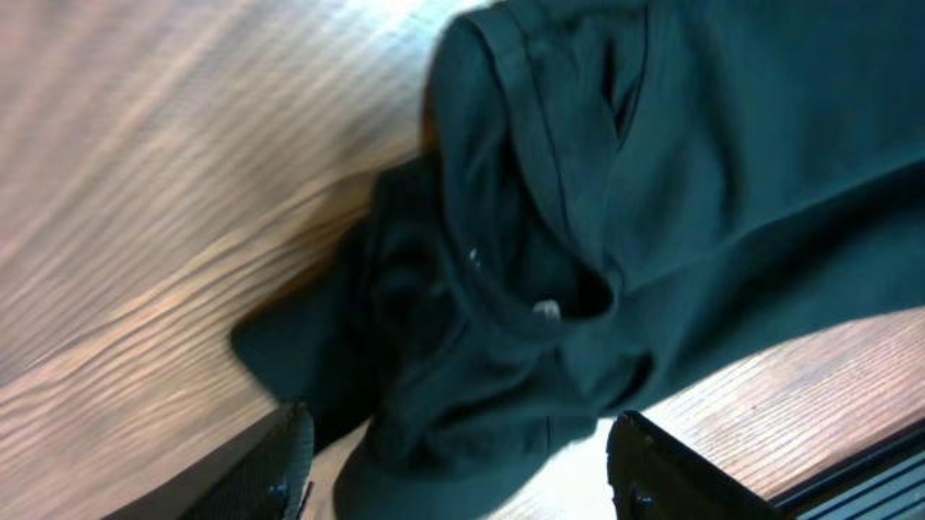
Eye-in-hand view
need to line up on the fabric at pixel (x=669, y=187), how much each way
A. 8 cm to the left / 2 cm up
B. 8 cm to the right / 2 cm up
B
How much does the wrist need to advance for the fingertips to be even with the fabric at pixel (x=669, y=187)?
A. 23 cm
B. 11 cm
B
